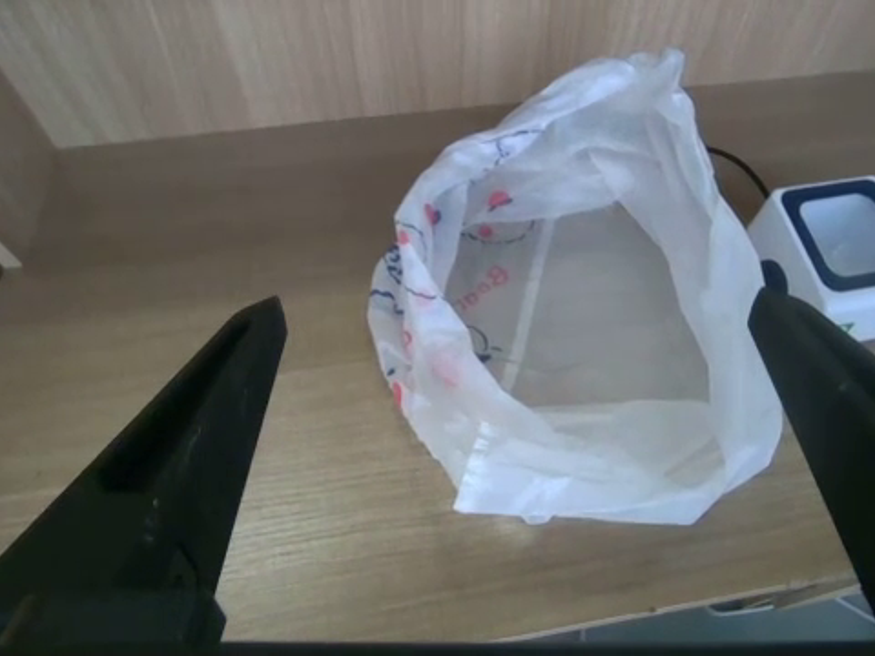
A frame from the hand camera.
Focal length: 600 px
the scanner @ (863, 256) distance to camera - 0.415 m
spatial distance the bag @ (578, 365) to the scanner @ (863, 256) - 0.212 m
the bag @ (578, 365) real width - 0.240 m
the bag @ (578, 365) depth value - 0.426 m
